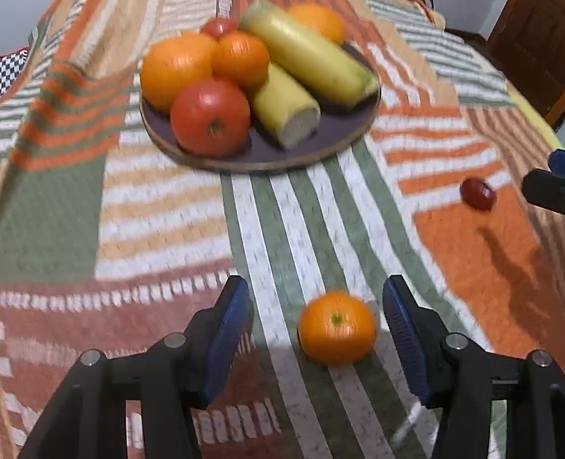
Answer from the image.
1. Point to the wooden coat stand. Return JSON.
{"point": null}
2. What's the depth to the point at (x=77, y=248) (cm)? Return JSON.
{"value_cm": 15.9}
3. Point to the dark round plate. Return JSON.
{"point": [346, 133]}
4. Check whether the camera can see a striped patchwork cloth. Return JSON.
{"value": true}
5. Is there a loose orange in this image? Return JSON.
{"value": true}
